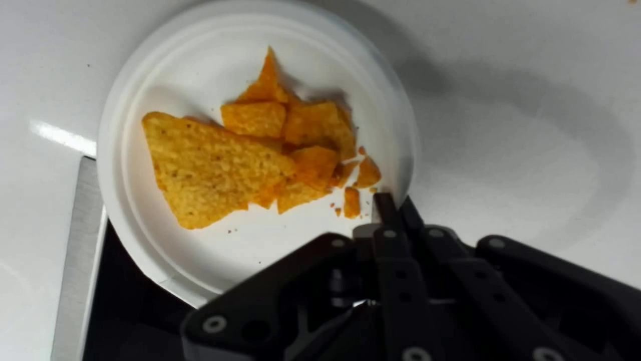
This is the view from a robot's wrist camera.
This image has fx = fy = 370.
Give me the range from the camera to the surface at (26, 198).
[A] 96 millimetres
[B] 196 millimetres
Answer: [B] 196 millimetres
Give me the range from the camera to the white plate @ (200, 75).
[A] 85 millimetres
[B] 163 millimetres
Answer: [B] 163 millimetres
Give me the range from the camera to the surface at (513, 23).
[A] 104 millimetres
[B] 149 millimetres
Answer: [B] 149 millimetres
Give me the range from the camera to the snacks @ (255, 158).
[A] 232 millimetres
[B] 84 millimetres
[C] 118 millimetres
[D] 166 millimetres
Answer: [D] 166 millimetres
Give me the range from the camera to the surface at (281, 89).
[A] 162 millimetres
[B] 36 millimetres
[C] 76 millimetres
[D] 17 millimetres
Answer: [A] 162 millimetres
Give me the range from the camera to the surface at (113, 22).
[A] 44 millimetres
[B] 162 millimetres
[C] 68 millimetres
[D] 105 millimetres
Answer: [B] 162 millimetres
